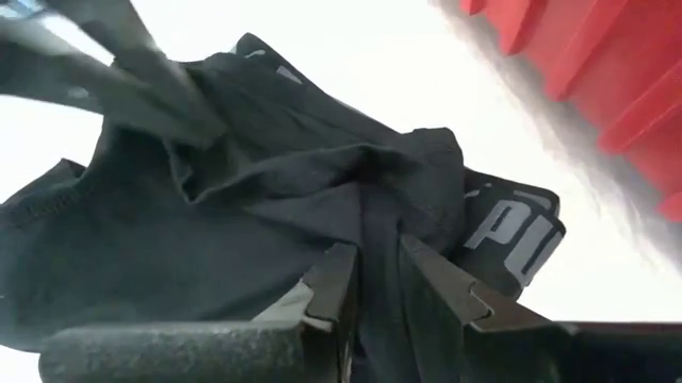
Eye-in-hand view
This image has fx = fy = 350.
If the camera panned right, would the white printed waistband near 512,239's distance from the centre of the view grow? Format: JSON
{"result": "no"}
Does a leftward nudge carry the white printed waistband near 512,239 toward the centre or away from the centre of the image? Format: JSON
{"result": "toward the centre"}
